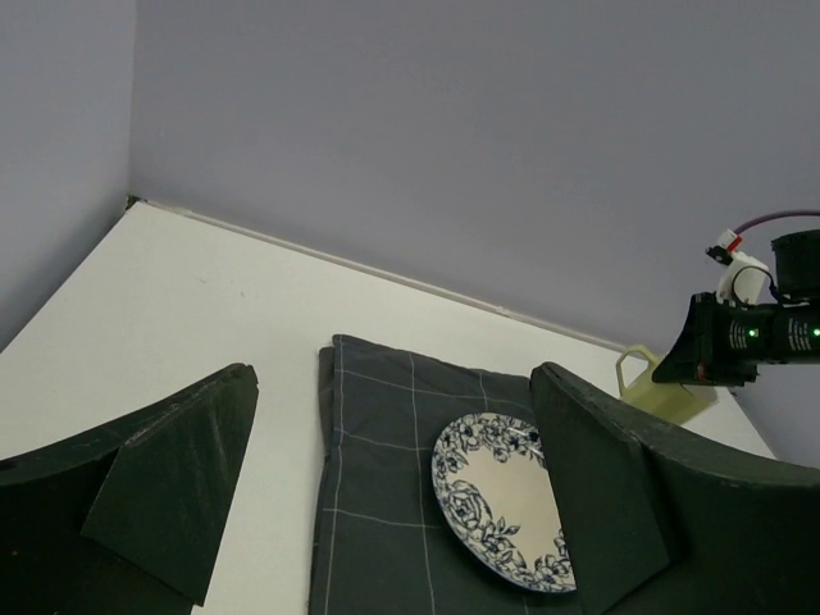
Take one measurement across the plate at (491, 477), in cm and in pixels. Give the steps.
Physical span ≈ 19.7 cm
Edges: (474, 414), (517, 584)
Span in the image = √((517 − 474)² + (584 − 414)²) = 175 px
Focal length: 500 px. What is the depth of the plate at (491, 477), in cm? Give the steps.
Depth = focal length × physical span ÷ span in the image = 500 × 19.7 ÷ 175 = 56.3 cm
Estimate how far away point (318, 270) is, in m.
0.757
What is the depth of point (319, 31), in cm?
61.2
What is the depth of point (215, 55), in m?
0.625
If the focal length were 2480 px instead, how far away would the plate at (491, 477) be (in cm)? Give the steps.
Depth = focal length × physical span ÷ span in the image = 2480 × 19.7 ÷ 175 = 279.2 cm
